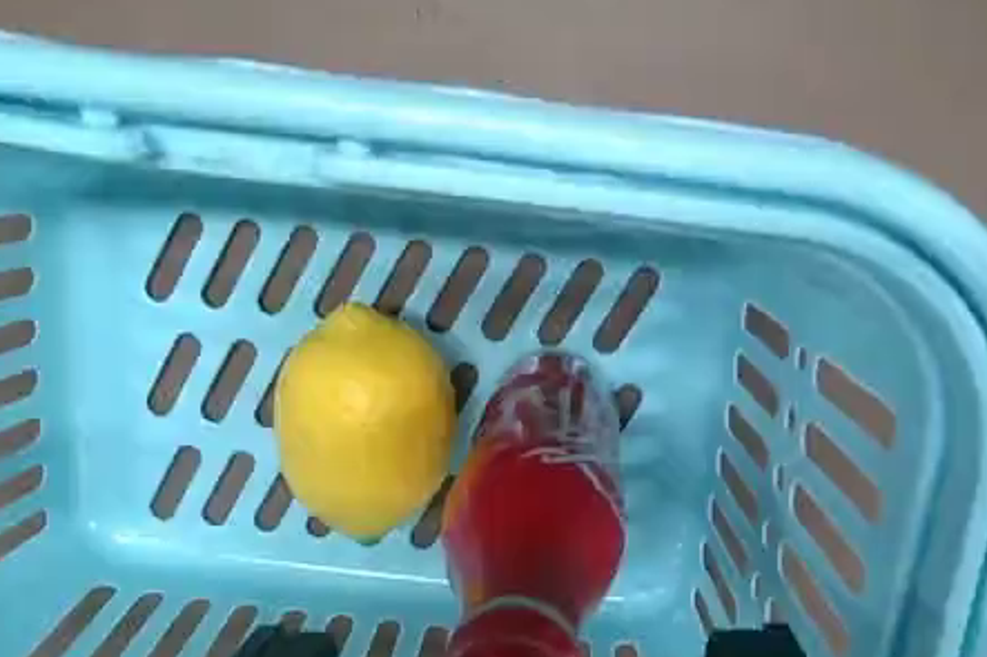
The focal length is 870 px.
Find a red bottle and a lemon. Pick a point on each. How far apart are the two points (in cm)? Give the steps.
Red bottle: pixel (533, 544), depth ≈ 21.0 cm
Lemon: pixel (368, 419), depth ≈ 28.8 cm
Offset in the image plane ≈ 6.5 cm
Depth offset = 28.8 - 21.0 = 7.8 cm
Distance = sqrt(offset in the image plane^2 + depth offset^2) = sqrt(6.5^2 + 7.8^2) = 10.2 cm
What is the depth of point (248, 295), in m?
0.334
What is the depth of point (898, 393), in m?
0.189
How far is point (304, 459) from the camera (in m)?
0.295
